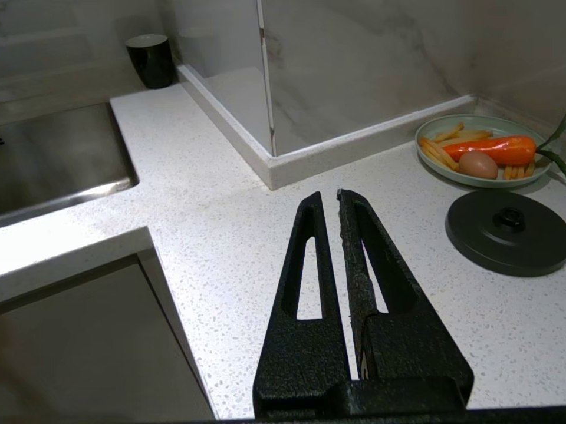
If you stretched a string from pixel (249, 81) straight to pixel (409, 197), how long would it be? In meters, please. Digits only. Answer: 0.27
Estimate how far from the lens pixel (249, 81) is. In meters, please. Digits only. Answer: 0.52
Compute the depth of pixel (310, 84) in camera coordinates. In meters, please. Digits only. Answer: 0.50
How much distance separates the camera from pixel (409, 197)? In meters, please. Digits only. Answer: 0.51
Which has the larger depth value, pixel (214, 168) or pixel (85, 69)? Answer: pixel (85, 69)
